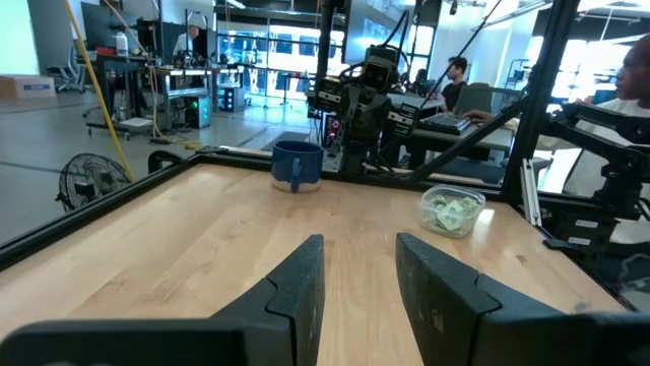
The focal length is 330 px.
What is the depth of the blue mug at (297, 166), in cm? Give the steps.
Actual size ~ 9.6 cm
Edge pixels: (272, 165), (321, 168)
Size in pixels = sqrt((321 - 272)**2 + (168 - 165)**2) = 49 px
Depth = focal length * actual size / size in pixels = 330 * 9.6 / 49 = 64.7 cm
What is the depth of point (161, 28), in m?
3.794
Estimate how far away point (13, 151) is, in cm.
310.1
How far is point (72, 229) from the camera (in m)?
0.439
